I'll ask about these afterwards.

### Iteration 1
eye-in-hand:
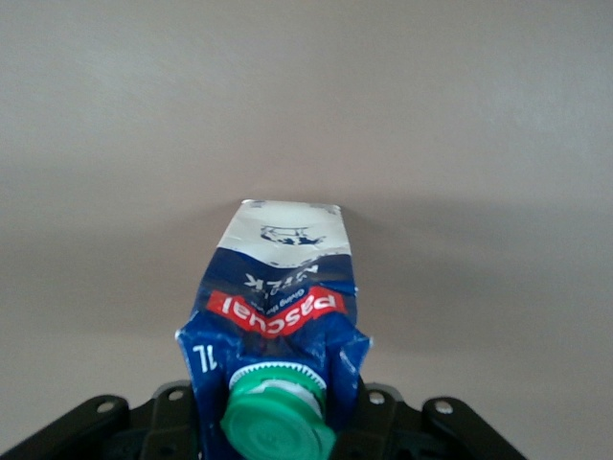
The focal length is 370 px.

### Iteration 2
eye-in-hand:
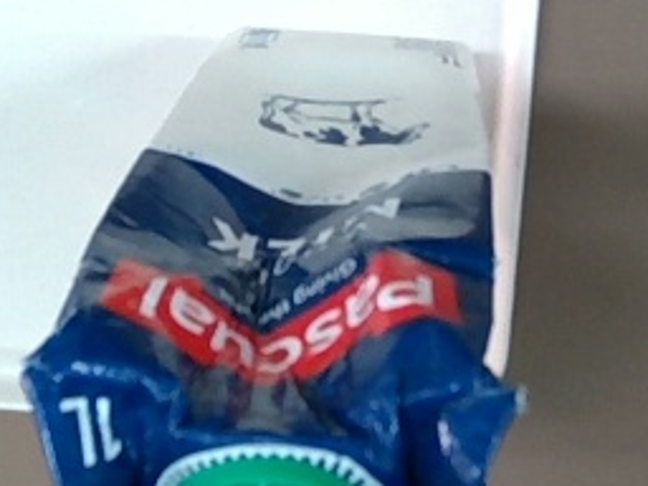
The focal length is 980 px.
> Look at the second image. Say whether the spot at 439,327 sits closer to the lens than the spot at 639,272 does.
yes
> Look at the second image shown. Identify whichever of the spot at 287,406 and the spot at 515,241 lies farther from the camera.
The spot at 515,241, by depth.
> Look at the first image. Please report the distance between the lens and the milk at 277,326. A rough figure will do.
Looks like 13 cm.
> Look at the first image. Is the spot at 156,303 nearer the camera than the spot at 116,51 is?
no
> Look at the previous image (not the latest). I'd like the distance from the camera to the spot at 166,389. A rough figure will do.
Estimated at 12 cm.
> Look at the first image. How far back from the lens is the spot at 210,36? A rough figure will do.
26 cm, roughly.
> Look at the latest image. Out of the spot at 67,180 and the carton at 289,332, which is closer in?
Going with the carton at 289,332.
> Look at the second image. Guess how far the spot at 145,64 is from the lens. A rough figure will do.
The camera is 33 cm from the spot at 145,64.
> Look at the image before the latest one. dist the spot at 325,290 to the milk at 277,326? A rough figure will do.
It comes to 2 cm.
